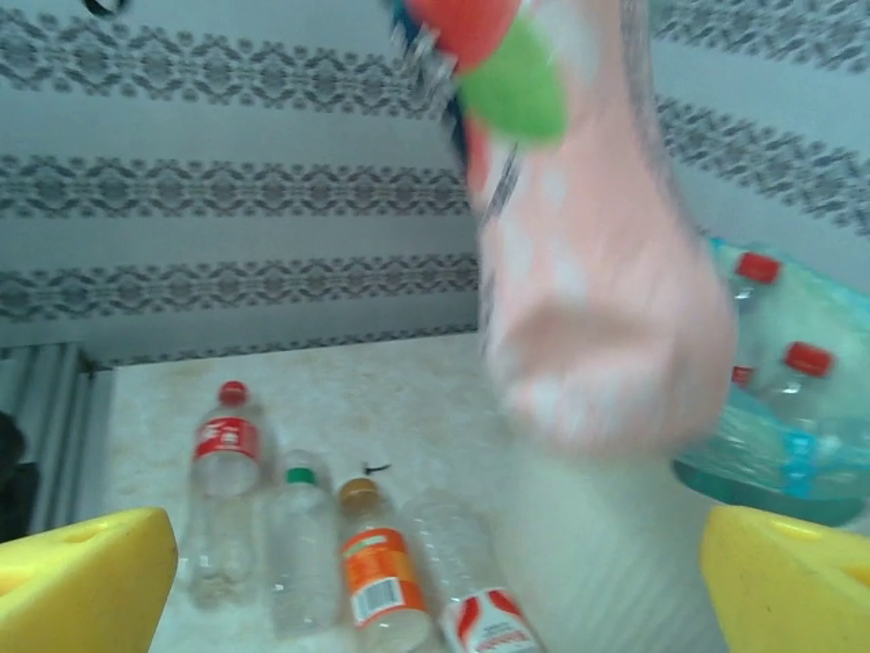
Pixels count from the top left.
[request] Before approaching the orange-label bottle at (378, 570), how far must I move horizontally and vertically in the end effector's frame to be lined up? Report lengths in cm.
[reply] The alignment correction needed for the orange-label bottle at (378, 570) in the gripper frame is 4.3 cm to the left and 26.9 cm down.
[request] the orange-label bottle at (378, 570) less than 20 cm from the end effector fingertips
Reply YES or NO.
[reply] NO.
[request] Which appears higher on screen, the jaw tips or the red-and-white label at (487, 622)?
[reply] The jaw tips are higher in the image.
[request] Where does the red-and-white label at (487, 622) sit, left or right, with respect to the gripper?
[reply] right
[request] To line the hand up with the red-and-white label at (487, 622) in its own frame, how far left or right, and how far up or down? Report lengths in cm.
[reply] Move 3.8 cm to the right and 28.2 cm down.
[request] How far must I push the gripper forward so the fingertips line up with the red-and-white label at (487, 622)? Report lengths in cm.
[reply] Something like 18.5 cm.
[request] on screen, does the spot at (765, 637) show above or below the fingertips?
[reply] The spot at (765, 637) appears below the fingertips in the image.
